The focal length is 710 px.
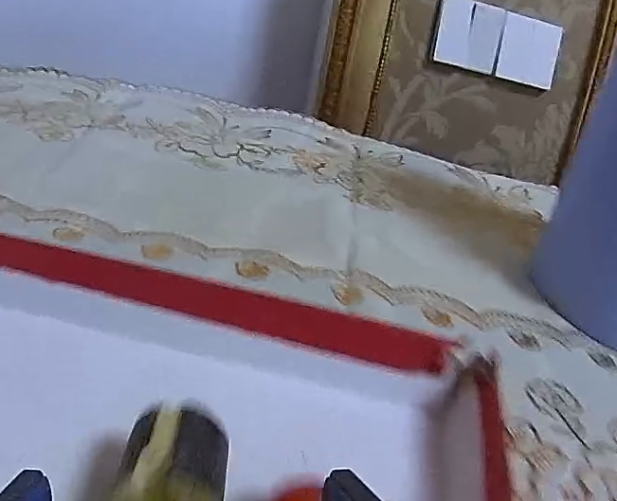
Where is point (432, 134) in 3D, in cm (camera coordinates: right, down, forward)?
(16.7, -15.5, 93.0)

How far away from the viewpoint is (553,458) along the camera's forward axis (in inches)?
11.57

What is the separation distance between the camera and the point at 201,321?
0.964 feet

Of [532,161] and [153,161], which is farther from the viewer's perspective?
[532,161]

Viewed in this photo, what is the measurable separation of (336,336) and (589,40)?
776mm

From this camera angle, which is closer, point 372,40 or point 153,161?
point 153,161

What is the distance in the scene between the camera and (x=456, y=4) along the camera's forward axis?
2.794 feet

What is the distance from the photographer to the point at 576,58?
2.945ft

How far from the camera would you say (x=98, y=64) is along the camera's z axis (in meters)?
0.935

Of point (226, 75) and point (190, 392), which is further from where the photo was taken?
point (226, 75)

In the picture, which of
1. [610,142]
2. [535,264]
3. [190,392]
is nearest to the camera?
[190,392]

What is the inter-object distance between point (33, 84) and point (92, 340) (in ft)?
1.406

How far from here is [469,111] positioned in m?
0.920

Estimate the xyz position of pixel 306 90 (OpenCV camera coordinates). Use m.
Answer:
(0.001, -0.225, 0.982)

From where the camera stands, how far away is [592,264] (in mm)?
407

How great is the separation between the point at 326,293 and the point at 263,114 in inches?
12.78

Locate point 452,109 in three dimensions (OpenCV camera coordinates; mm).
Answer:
(194, -187, 918)

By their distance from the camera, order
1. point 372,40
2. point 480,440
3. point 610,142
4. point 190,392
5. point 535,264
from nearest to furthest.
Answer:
1. point 480,440
2. point 190,392
3. point 610,142
4. point 535,264
5. point 372,40

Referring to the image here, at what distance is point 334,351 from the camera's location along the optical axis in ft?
0.963

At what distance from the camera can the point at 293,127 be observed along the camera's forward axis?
65.4 centimetres

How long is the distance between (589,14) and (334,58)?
0.361 m

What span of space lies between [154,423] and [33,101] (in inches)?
18.09

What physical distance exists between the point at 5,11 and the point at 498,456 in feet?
2.980
